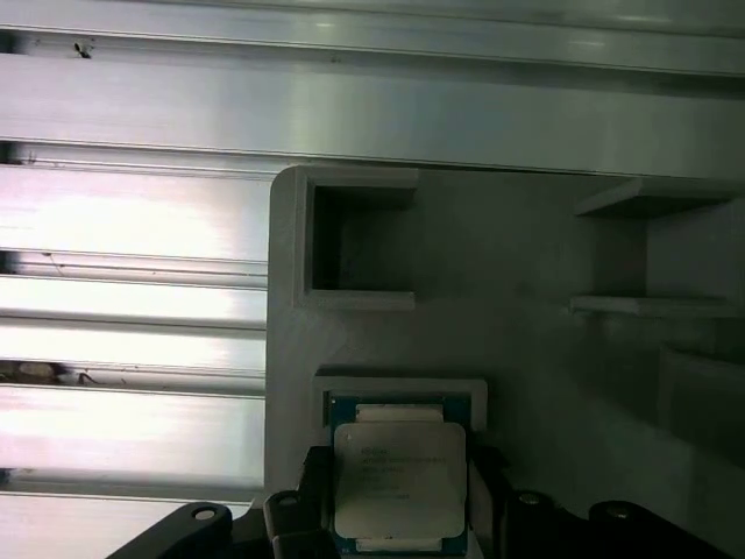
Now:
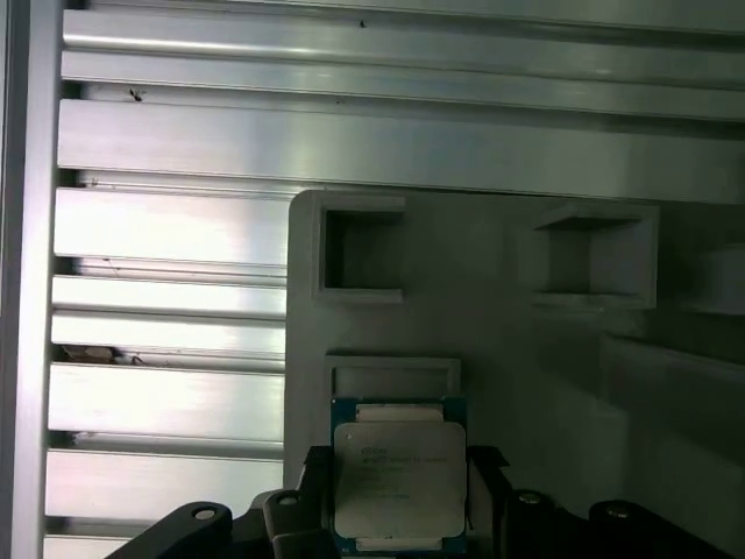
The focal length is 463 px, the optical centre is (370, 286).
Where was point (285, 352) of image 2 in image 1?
[266, 369]
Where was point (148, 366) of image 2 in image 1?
[98, 386]
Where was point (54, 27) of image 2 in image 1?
out of view
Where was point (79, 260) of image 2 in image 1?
[15, 255]
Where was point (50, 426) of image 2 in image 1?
out of view
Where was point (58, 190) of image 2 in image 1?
out of view
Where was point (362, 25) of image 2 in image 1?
out of view
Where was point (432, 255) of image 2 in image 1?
[450, 249]
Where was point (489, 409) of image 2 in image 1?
[521, 441]
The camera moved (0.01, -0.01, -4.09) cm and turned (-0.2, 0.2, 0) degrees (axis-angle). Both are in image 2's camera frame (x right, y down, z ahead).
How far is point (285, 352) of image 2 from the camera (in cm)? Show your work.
Match in image 1: (266, 369)
Lens distortion: small
Without the rotation = (266, 369) rotated by (0.2, -0.2, 0) degrees = (264, 367)
Shift in x = 264 - 285 = -21 px
Pixels from centre = 264 - 370 = -106 px
Depth = (focal length * move right - pixels from centre * move ahead) / shift = (463 * 0.01 - (-106) * (-4.09)) / (-21) = (4.63 - 433.54) / (-21) = -428.91 / (-21) = 20.4 cm
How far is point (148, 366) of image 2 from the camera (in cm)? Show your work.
Match in image 1: (98, 386)
Lens distortion: small
Without the rotation = (98, 386) rotated by (0.2, -0.2, 0) degrees = (96, 385)
Shift in x = 96 - 148 = -52 px
Pixels from centre = 96 - 370 = -274 px
Depth = (focal length * move right - pixels from centre * move ahead) / shift = (463 * 0.01 - (-274) * (-4.09)) / (-52) = (4.63 - 1120.66) / (-52) = -1116.03 / (-52) = 21.5 cm
